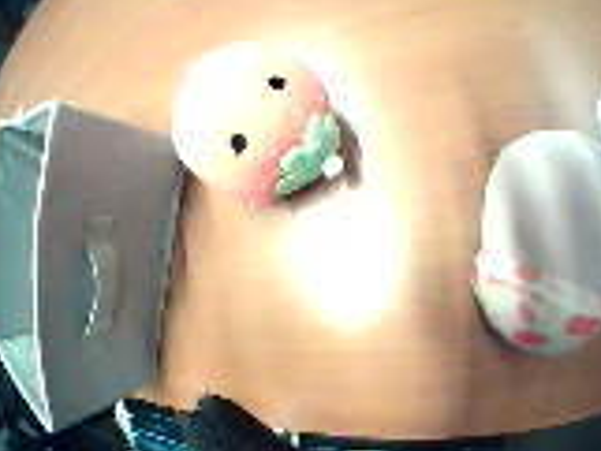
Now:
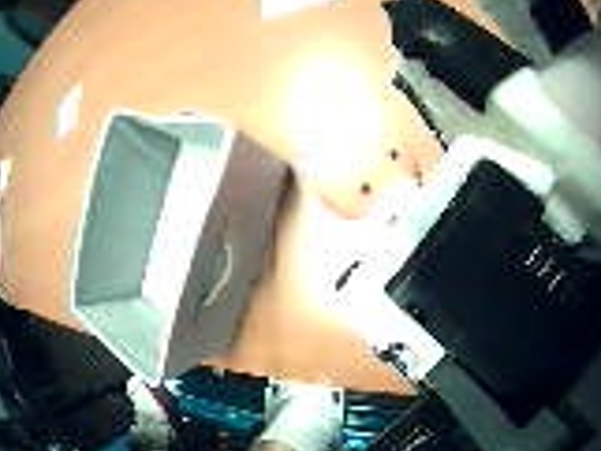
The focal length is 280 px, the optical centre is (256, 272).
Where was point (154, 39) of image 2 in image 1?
[75, 44]
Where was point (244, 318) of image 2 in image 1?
[164, 343]
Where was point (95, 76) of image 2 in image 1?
[32, 91]
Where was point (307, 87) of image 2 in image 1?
[205, 50]
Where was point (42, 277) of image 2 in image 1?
hidden
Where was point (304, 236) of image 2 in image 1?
[212, 234]
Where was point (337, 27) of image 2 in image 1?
out of view
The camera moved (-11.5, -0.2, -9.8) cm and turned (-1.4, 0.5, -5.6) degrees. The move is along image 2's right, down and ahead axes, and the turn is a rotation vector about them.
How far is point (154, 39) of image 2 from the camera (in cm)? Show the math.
Match in image 1: (75, 44)
Lens distortion: too large to triangulate
Estimated depth ≈ 52.4 cm
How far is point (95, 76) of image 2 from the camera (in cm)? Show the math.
Match in image 1: (32, 91)
Lens distortion: too large to triangulate
Estimated depth ≈ 64.5 cm
